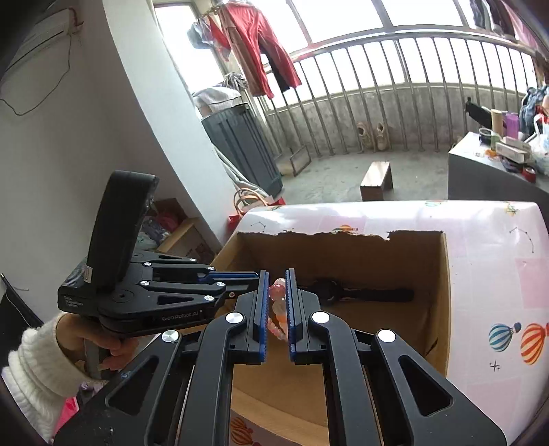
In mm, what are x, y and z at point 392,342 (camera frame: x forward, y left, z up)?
(60, -42, -43)

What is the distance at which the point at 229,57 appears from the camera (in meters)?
1.329

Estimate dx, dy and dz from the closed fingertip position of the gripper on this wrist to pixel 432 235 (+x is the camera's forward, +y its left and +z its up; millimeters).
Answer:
(46, -158, 26)

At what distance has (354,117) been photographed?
163.1cm

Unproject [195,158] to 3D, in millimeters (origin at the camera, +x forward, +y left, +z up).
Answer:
(1018, 439, 349)

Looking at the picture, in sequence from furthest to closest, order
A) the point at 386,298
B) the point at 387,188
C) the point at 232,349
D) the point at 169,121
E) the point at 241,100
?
the point at 241,100, the point at 387,188, the point at 169,121, the point at 386,298, the point at 232,349

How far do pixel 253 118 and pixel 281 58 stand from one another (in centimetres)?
62.6

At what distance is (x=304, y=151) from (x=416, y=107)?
1165 mm

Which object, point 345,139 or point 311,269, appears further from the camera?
point 345,139

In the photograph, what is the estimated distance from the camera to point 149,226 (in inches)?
41.37

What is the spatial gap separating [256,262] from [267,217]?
20.8 centimetres

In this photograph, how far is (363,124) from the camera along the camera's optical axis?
1626 mm

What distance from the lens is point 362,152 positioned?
179.4cm

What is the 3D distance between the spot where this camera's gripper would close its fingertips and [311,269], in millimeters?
182

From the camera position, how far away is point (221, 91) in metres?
1.633

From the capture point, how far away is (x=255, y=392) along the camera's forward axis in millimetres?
203

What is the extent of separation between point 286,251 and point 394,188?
3.869ft

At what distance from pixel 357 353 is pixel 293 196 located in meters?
1.559

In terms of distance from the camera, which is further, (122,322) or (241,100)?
(241,100)

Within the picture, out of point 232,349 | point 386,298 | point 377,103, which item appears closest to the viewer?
point 232,349

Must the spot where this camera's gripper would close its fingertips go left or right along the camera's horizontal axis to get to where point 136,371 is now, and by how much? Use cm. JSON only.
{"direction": "left", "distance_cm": 4.9}

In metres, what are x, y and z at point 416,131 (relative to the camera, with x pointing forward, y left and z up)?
(1.382, -1.177, 0.793)

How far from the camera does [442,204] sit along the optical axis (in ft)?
1.032

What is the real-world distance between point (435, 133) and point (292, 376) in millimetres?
1942

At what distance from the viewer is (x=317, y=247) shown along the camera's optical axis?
26.9cm

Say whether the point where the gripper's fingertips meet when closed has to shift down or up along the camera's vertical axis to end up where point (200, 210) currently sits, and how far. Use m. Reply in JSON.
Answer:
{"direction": "up", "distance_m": 0.112}

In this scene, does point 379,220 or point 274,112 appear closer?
point 379,220
